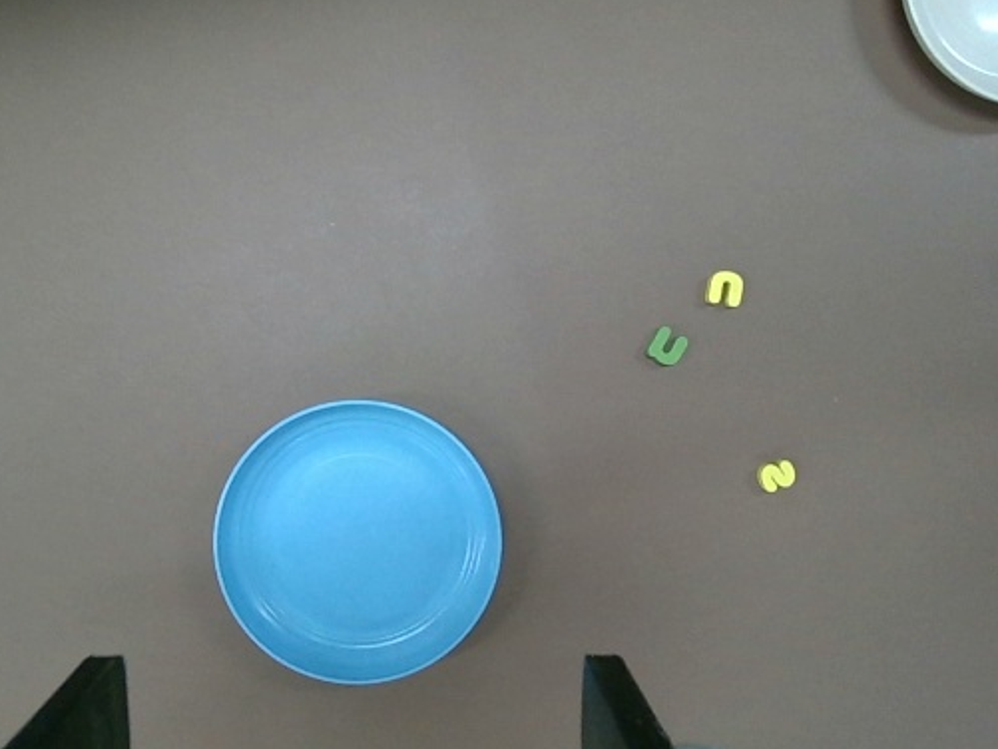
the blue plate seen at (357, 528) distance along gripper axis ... 0.381 m
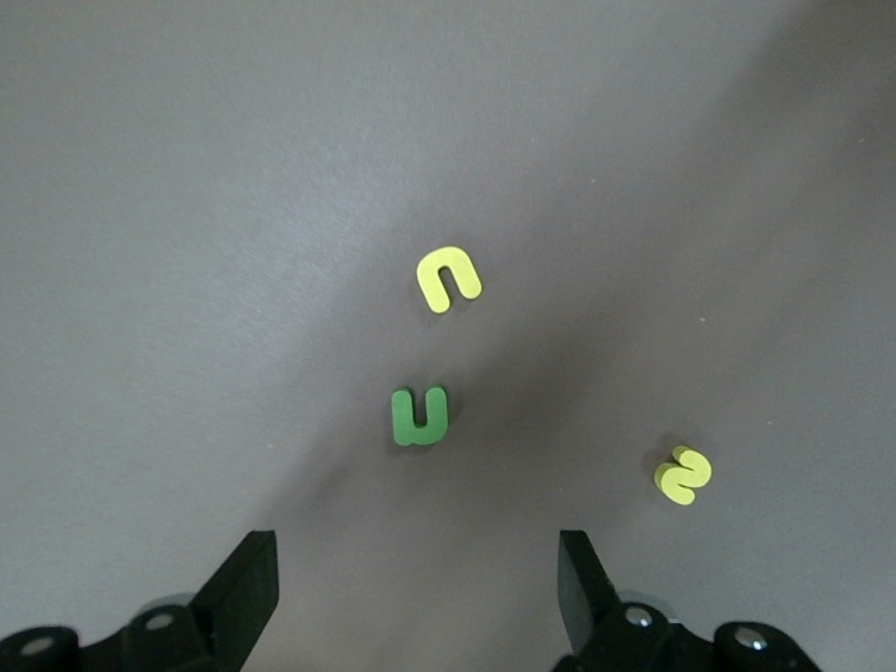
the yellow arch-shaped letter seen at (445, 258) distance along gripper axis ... 0.068 m
